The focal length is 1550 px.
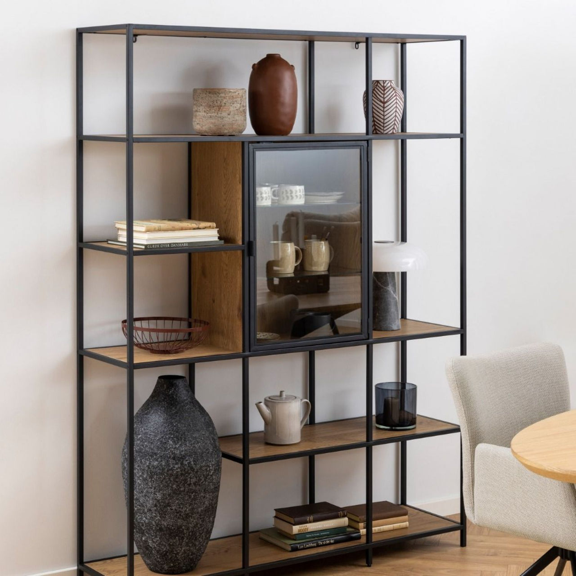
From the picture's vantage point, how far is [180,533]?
16.6 feet

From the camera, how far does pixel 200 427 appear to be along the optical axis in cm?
511

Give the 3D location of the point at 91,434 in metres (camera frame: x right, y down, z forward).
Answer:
(-0.68, 0.50, 5.35)

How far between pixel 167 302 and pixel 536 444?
82.1 inches

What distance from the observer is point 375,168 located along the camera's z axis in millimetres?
6213

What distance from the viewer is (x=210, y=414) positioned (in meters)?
5.71

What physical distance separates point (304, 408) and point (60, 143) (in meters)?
1.54

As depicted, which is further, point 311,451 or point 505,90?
point 505,90

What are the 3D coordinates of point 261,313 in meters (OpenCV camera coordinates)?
(-0.09, 0.09, 5.24)

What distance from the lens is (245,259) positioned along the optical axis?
16.7ft

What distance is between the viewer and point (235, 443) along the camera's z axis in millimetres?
5579

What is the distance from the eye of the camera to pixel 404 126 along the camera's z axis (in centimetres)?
626

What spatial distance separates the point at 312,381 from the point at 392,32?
4.68 feet

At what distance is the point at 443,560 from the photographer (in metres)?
5.86

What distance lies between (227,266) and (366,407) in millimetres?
1127

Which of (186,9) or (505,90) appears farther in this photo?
(505,90)

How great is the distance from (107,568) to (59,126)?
1.50 metres

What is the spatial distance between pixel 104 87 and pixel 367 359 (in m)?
1.39

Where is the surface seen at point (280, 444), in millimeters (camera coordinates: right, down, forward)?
(-27, 562, 5566)

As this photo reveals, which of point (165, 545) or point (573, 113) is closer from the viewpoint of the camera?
point (165, 545)

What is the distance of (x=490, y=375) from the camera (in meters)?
4.73
